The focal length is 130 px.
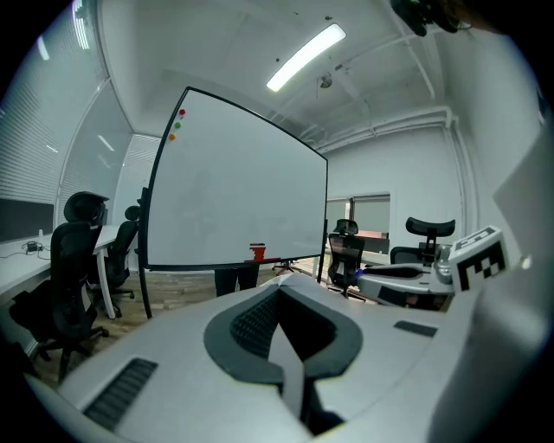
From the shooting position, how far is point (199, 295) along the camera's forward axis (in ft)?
4.972

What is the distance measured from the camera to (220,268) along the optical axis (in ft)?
1.930

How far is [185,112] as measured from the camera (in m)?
0.439

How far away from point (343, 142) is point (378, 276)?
2961mm

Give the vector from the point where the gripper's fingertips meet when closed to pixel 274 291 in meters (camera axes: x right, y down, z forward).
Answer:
(-0.009, 0.002, -0.014)

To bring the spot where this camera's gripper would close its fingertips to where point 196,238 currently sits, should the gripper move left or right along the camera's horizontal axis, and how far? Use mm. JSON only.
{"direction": "left", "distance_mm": 359}

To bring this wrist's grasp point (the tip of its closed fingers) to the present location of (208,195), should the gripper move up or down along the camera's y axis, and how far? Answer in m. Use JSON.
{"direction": "up", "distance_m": 0.171}

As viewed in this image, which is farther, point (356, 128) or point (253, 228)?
point (356, 128)

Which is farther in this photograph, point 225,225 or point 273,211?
point 273,211

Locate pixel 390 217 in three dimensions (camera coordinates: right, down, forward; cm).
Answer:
(185.1, -5.5, 171.7)

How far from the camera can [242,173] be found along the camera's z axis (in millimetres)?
647

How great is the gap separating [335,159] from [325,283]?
268.9cm

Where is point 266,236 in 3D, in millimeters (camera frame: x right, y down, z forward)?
(-58, 90, 747)

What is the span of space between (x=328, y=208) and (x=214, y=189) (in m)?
2.779

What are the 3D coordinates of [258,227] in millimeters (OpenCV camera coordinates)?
(-99, 34, 715)

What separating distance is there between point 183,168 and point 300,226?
78.0 centimetres

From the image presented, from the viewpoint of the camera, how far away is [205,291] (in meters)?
1.657

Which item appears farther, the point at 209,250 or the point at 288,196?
the point at 288,196

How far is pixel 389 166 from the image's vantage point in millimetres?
1740

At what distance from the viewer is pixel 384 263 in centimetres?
129.3

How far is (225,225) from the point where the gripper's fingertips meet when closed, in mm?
556

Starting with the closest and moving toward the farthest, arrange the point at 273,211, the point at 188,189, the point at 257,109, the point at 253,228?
1. the point at 188,189
2. the point at 253,228
3. the point at 273,211
4. the point at 257,109

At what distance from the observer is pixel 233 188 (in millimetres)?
621

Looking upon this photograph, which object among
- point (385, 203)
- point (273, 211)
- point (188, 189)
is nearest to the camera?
point (188, 189)

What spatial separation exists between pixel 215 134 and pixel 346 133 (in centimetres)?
260.4

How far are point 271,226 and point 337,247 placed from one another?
1286 millimetres

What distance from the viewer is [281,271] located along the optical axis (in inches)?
113.98
